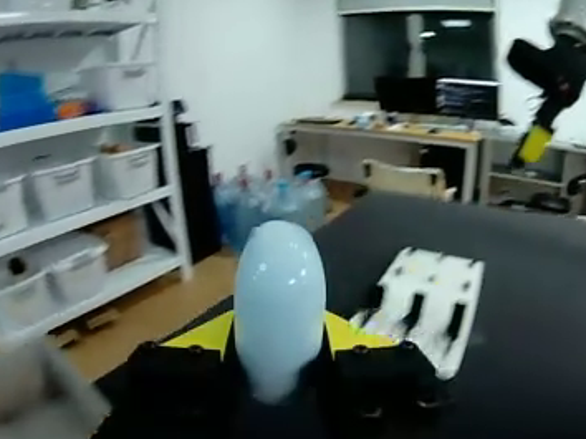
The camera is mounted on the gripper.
1. How far from the camera would you say the board is?
a. 70 cm
b. 34 cm
c. 23 cm
d. 48 cm
d.
2. width check, the case vs 1 cm: is it wider
a. Yes
b. No
a.
